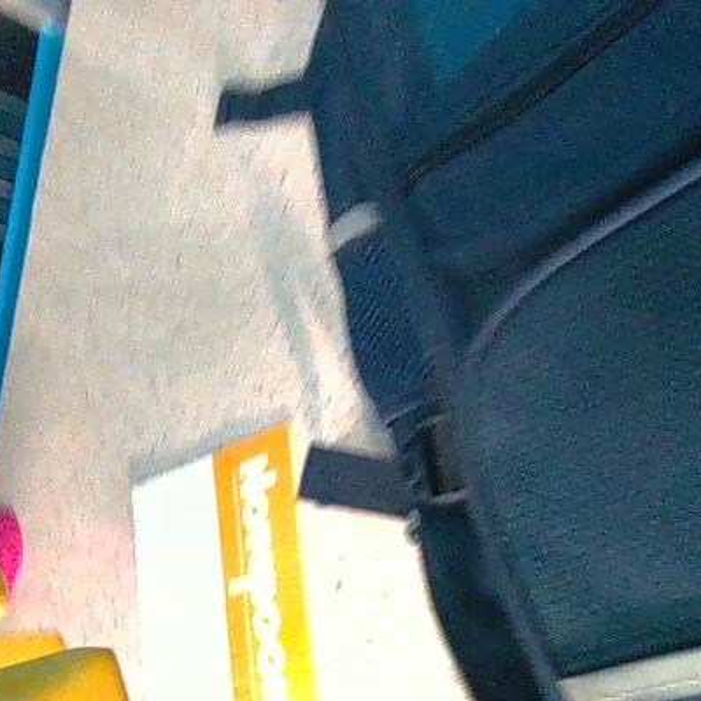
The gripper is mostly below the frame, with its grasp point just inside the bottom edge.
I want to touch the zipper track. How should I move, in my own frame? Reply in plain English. 0.043 metres to the right, 0.087 metres up and 0.136 metres forward, gripper frame.
